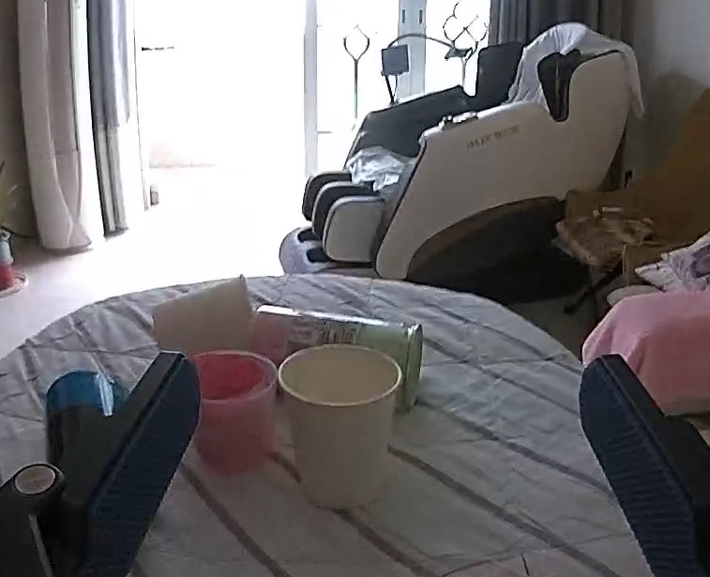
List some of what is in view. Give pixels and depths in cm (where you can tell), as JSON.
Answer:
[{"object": "blue can", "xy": [82, 409]}, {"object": "pink plastic cup", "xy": [234, 409], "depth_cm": 34.9}, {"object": "cream paper cup", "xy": [339, 428], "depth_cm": 31.7}]

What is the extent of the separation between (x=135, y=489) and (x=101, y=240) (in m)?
2.946

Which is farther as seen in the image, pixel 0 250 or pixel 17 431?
pixel 0 250

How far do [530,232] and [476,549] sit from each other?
180.9 cm

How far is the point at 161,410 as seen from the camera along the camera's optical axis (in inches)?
3.87

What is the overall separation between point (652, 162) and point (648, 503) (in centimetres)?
266.3

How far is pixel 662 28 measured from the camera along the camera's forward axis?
209.3 centimetres

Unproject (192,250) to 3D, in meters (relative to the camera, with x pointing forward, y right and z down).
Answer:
(2.624, -0.756, -0.162)

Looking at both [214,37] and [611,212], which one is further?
[214,37]

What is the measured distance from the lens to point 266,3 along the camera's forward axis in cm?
293.8

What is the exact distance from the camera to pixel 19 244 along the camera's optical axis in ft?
8.663

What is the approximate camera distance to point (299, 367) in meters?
0.358

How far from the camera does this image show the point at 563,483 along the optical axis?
1.162 ft

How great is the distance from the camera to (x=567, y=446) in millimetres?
390

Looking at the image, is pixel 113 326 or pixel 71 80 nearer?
pixel 113 326

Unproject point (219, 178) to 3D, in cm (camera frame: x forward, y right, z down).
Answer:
(331.2, -80.2, -63.3)

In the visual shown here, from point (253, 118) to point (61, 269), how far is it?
4.704 ft

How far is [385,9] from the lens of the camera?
2714mm
